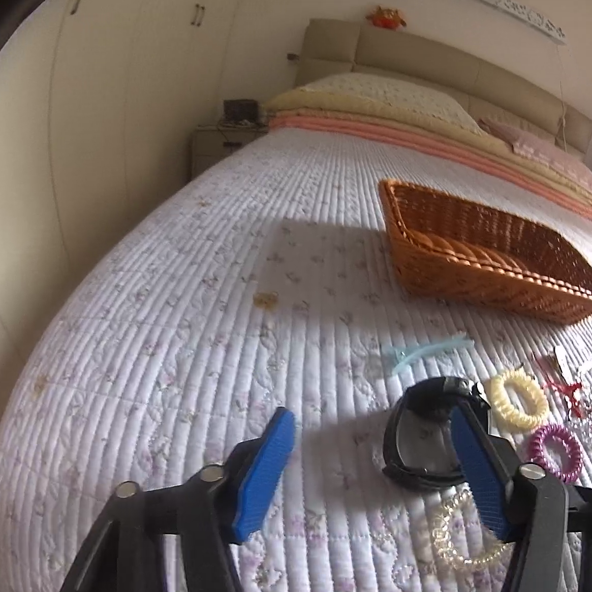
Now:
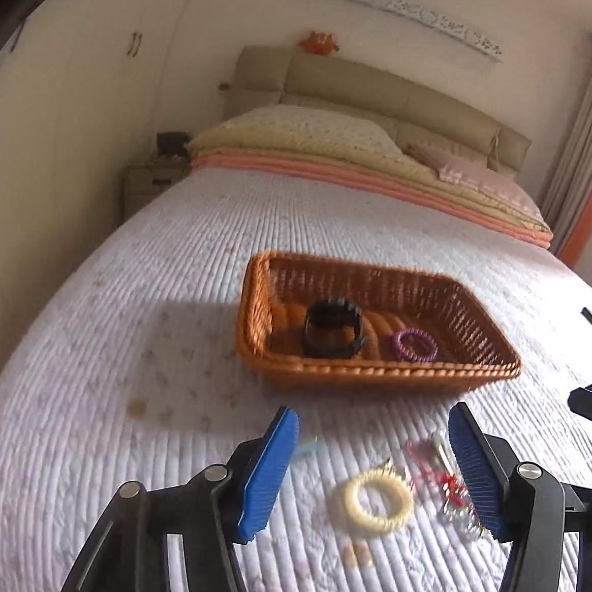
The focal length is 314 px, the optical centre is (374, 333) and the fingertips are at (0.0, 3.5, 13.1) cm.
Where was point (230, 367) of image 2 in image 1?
[363, 274]
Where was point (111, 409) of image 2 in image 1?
[234, 301]
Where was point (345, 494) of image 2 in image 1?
[491, 389]
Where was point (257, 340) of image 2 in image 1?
[410, 234]
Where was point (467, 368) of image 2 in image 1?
[581, 291]
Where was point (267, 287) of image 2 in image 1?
[396, 208]
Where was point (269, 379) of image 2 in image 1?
[404, 287]
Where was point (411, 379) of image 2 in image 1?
[536, 294]
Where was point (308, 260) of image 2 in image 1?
[430, 192]
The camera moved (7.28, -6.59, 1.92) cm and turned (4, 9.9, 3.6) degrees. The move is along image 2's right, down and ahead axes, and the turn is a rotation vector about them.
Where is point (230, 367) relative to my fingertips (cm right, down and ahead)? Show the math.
Same point in image 1: (363, 274)
Lens distortion: too large to triangulate
Estimated depth ~ 27.4 cm
Right of the camera ~ -13.6 cm
Down from the camera ~ 3.2 cm
From the fingertips = (right, down, depth) - fingertips = (-13.6, 3.2, 27.4) - (0.0, 3.5, 13.1) = (-13.6, -0.3, 14.3) cm
Between the fingers? no
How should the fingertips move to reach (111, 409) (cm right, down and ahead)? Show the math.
Same point in image 1: (234, 301)
Lens distortion: too large to triangulate
Estimated depth ~ 18.8 cm
Right of the camera ~ -22.1 cm
Down from the camera ~ 6.4 cm
From the fingertips = (right, down, depth) - fingertips = (-22.1, 6.4, 18.8) - (0.0, 3.5, 13.1) = (-22.1, 2.9, 5.7) cm
Between the fingers? no
